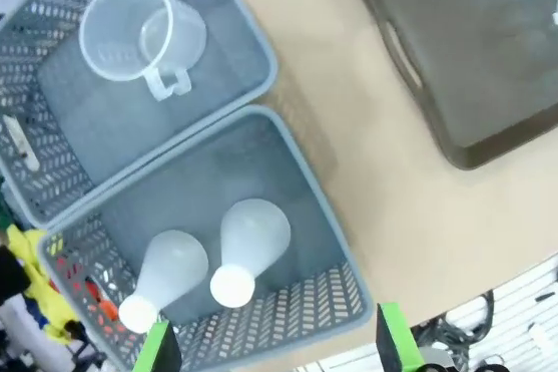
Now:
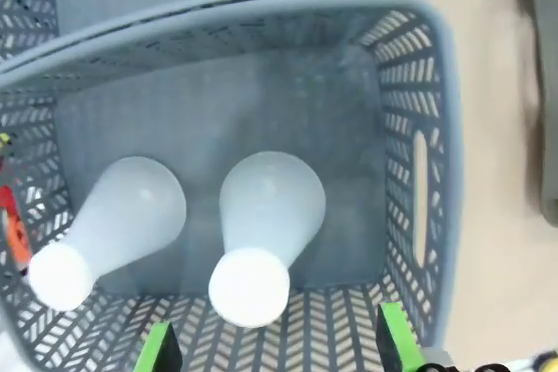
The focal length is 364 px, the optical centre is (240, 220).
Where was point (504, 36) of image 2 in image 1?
[369, 49]
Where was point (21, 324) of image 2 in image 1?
[123, 356]
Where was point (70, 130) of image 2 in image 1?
[117, 228]
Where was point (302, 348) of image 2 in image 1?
[298, 316]
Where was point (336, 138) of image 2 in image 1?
[278, 177]
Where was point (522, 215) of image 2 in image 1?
[442, 169]
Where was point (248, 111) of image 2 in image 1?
[219, 181]
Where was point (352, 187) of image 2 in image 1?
[301, 202]
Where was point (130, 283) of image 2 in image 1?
[191, 312]
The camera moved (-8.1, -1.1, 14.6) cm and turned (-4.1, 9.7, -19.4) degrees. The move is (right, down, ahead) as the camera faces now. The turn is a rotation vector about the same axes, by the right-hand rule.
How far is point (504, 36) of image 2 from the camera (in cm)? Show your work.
In image 1: (369, 49)
Lens distortion: too large to triangulate
Estimated depth ≈ 21.9 cm
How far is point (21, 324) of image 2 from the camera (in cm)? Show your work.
In image 1: (123, 356)
Lens distortion: too large to triangulate
Estimated depth ≈ 24.9 cm
